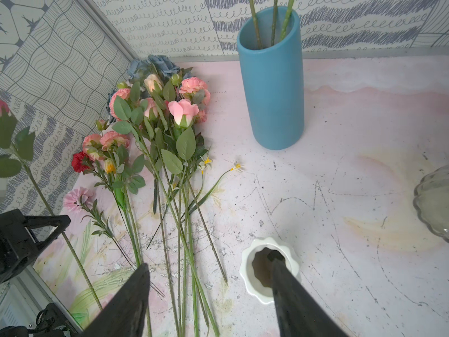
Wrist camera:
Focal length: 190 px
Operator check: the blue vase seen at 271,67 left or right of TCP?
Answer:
right
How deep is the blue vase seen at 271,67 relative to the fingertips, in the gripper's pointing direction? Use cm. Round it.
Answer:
~18 cm
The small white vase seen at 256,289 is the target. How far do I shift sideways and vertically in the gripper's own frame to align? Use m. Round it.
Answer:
0.04 m to the right / 0.08 m down
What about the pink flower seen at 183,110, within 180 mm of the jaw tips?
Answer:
no
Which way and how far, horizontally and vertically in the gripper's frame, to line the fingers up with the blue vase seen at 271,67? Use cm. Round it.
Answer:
7 cm to the right / 8 cm up
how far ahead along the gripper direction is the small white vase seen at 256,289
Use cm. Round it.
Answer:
~4 cm
